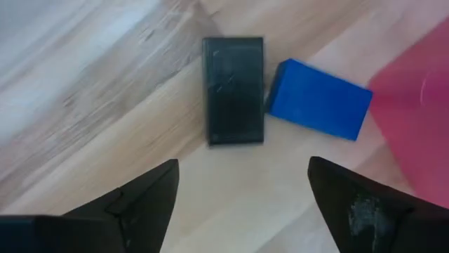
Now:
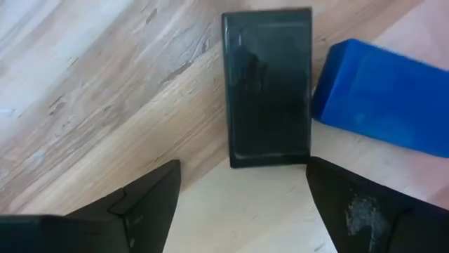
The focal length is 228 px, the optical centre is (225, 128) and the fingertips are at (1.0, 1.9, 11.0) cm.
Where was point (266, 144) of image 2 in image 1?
[234, 129]
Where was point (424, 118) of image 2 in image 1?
[340, 114]
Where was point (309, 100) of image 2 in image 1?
[263, 101]
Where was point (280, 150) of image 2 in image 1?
[244, 134]
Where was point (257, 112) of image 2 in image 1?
[227, 107]
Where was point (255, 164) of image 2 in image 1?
[226, 145]
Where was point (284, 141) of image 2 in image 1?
[246, 128]
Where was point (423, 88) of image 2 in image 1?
[339, 95]
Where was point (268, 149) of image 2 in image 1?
[235, 133]
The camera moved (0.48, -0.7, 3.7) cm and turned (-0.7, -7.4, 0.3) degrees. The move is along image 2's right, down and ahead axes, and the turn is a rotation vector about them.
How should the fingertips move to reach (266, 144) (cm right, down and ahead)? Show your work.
Match in image 1: (234, 129)
Lens distortion: small
Without the rotation = (234, 129) rotated by (0.7, 7.4, -0.3) degrees = (264, 126)
Shift in y = 126 - 144 = -18 px
Pixels from centre = 126 - 128 = -2 px
Depth = (focal length · move down - pixels from centre · move ahead) / shift = (228 · (-0.7) - (-2) · 3.7) / (-18) = (-159.6 - (-7.4)) / (-18) = -152.2 / (-18) = 8.5 cm
Right of the camera = (x - centre x) · depth / focal length = (266 - 225) · 8.5 / 228 = 1.5 cm
Down from the camera = (y - centre y) · depth / focal length = (144 - 128) · 8.5 / 228 = 0.6 cm
Offset = (right, down, depth) - fingertips = (1.5, 0.6, 8.5) - (1.0, 1.9, 11.0) = (0.5, -1.3, -2.5) cm
Between the fingers? no
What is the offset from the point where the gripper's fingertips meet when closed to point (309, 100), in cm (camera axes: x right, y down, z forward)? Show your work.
Match in image 1: (263, 101)
Lens distortion: small
Without the rotation = (263, 101) rotated by (0.7, 7.4, -0.3) degrees = (294, 97)
Shift in x = 294 - 309 = -15 px
Pixels from centre = 294 - 225 = 69 px
Depth = (focal length · move right - pixels from centre · move ahead) / shift = (228 · 0.48 - 69 · 3.7) / (-15) = (109.44 - 255.3) / (-15) = -145.86 / (-15) = 9.7 cm
Right of the camera = (x - centre x) · depth / focal length = (309 - 225) · 9.7 / 228 = 3.6 cm
Down from the camera = (y - centre y) · depth / focal length = (100 - 128) · 9.7 / 228 = -1.2 cm
Offset = (right, down, depth) - fingertips = (3.6, -1.2, 9.7) - (1.0, 1.9, 11.0) = (2.6, -3.1, -1.3) cm
Between the fingers? no
